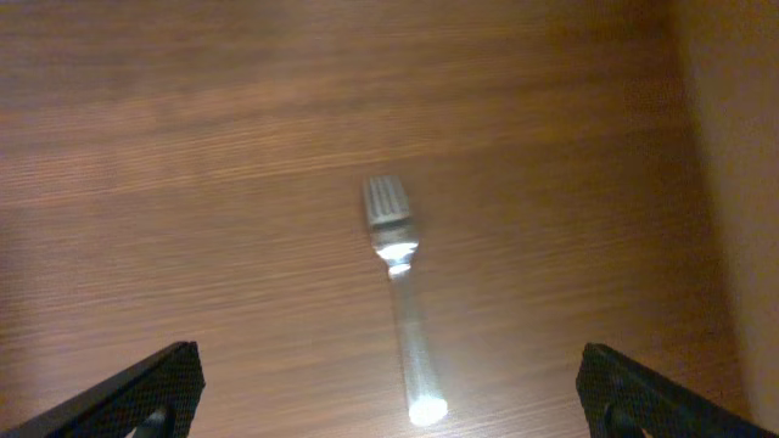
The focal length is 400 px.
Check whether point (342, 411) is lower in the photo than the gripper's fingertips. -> yes
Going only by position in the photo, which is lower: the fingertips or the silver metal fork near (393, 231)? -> the fingertips
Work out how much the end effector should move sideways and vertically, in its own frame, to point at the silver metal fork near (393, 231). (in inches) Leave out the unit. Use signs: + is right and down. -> [0.2, 2.4]
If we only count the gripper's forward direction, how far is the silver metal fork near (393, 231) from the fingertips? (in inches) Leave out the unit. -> 7.5
